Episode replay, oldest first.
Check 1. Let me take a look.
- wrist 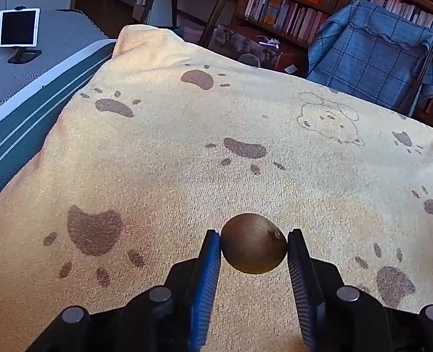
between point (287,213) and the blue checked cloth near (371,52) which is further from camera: The blue checked cloth near (371,52).
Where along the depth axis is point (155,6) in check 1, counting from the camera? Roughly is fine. 264 cm.
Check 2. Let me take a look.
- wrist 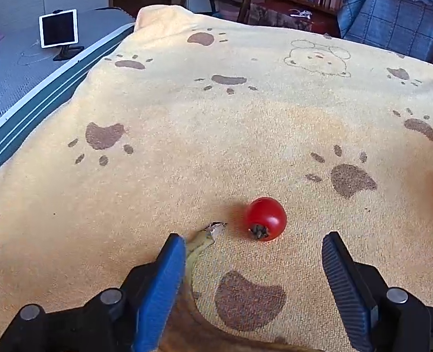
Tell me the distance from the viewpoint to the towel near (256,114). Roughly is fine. 28 cm.
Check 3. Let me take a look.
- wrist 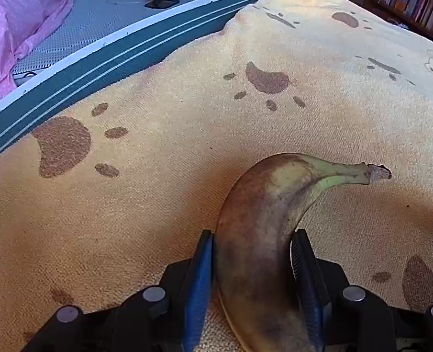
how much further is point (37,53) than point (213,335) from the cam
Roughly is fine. 77 cm.
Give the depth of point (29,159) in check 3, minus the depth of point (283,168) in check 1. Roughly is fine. -12 cm.
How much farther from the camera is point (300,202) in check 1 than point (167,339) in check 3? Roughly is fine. 17 cm.
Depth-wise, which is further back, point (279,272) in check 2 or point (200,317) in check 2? Point (279,272) in check 2.
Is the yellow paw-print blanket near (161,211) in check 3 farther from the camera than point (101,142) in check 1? No.
